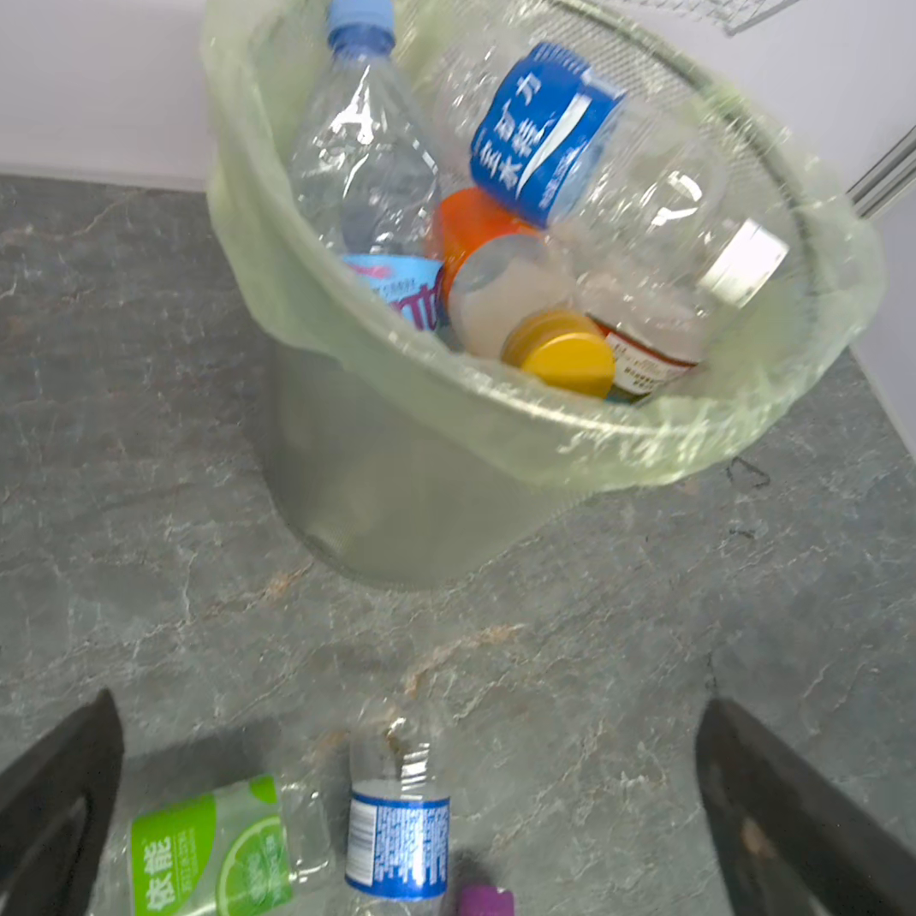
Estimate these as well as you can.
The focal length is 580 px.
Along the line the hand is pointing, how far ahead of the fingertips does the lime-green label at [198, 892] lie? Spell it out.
Ninety-three millimetres
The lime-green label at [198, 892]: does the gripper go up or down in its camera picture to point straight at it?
Down
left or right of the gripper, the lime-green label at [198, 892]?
Left
